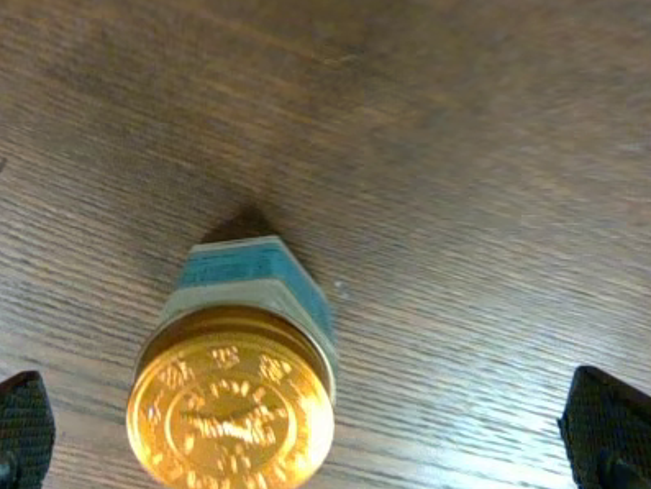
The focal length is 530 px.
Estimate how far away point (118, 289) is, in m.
0.145
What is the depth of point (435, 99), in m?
0.136
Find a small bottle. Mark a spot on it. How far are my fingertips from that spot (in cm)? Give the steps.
Where the fingertips would meet: at (308, 398), depth ≈ 9.5 cm
Small bottle: at (230, 412), depth ≈ 9.7 cm
Ahead = object depth - fingertip depth = 9.7 - 9.5 = 0.2 cm
Right of the fingertips ≈ -1.4 cm
Down from the fingertips ≈ 0.3 cm
Straight-line distance = √(ahead² + right² + down²) = √(0.2² + (-1.4)² + 0.3²) = 1.4 cm
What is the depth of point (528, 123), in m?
0.139
